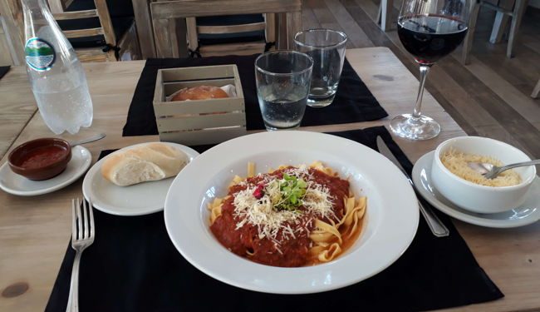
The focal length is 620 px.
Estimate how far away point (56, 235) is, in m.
0.74
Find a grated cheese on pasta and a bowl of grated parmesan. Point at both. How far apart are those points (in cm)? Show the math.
Grated cheese on pasta: pixel (281, 218), depth ≈ 70.1 cm
Bowl of grated parmesan: pixel (476, 183), depth ≈ 72.1 cm
Difference across the image ≈ 23.1 cm
Depth difference = 72.1 - 70.1 = 2.0 cm
Total distance = sqrt(difference across the image^2 + depth difference^2) = sqrt(23.1^2 + 2.0^2) = 23.2 cm
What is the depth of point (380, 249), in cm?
65.6
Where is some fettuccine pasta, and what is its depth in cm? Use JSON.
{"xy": [287, 215], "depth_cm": 70.9}
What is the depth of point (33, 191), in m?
0.79
